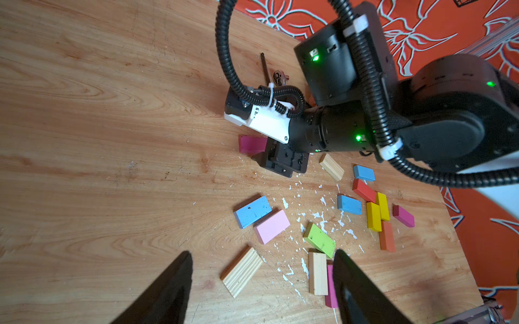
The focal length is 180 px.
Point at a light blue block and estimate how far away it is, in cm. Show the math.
Position in the image: (258, 208)
Edges: (237, 221), (269, 203)
Apparent span = √((269 − 237)² + (221 − 203)²) = 37 px
Actual span ≈ 6.2 cm
Depth = focal length × actual span ÷ apparent span = 180 × 6.2 ÷ 37 = 30.2 cm
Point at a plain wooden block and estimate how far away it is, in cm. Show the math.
Position in the image: (327, 162)
Edges: (321, 156), (341, 177)
Apparent span = √((341 − 321)² + (177 − 156)²) = 29 px
Actual span ≈ 6.5 cm
Depth = focal length × actual span ÷ apparent span = 180 × 6.5 ÷ 29 = 40.3 cm
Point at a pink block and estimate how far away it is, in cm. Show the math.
Position in the image: (276, 223)
Edges: (257, 236), (287, 217)
Apparent span = √((287 − 257)² + (236 − 217)²) = 36 px
Actual span ≈ 6.2 cm
Depth = focal length × actual span ÷ apparent span = 180 × 6.2 ÷ 36 = 31.0 cm
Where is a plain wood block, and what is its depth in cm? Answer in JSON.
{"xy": [318, 282], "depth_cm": 30.8}
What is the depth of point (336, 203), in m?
0.404
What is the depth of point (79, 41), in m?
0.287
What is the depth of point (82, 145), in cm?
24.5
